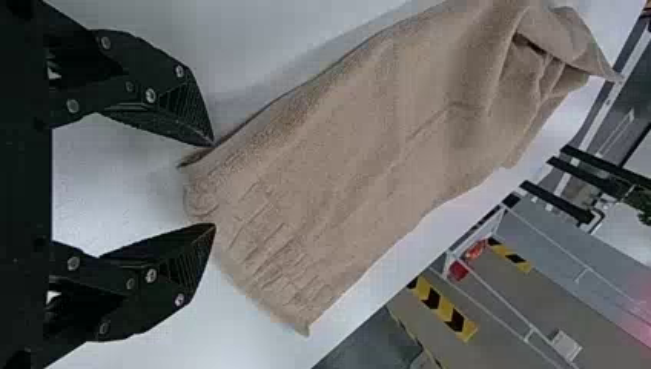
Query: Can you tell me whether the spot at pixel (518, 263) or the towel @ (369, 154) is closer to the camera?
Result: The towel @ (369, 154).
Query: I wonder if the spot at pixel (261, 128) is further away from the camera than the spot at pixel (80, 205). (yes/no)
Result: Yes.
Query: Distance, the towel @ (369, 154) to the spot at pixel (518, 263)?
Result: 236.7 cm.
